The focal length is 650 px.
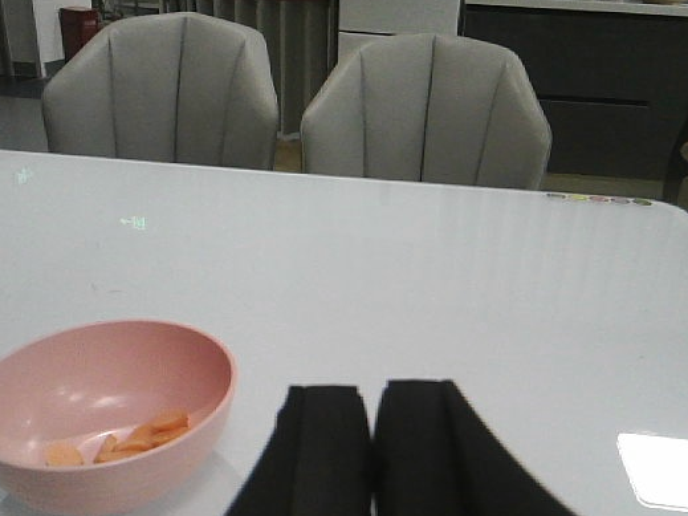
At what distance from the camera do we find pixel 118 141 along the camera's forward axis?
138.9cm

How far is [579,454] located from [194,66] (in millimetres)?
1196

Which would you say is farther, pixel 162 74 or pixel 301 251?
pixel 162 74

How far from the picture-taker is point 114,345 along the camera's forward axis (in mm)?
392

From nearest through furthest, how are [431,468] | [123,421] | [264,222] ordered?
[431,468] < [123,421] < [264,222]

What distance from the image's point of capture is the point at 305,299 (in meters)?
0.570

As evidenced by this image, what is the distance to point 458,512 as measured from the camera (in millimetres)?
79

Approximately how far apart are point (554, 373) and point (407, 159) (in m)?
0.889

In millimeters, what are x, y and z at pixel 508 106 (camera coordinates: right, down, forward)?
(309, -284, 1220)

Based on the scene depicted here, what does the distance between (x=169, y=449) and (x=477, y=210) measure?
58.8 cm

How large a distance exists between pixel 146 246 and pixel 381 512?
0.614 m

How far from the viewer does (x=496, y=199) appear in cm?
85.5

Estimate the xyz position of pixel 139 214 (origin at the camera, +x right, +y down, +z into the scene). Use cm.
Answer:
(-23.0, -4.9, 74.3)

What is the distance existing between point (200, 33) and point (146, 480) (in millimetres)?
1236

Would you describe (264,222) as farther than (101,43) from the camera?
No

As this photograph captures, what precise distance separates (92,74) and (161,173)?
57.4 centimetres

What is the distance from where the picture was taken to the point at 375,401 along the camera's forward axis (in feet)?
1.432

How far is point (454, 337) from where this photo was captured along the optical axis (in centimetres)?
52.2

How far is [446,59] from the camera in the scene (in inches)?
51.14

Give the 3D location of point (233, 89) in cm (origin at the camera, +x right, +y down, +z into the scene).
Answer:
(-22.3, -34.1, 132.7)

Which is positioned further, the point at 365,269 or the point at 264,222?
the point at 264,222

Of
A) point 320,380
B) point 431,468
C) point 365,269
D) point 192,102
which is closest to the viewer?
point 431,468

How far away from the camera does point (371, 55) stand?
1.294 m
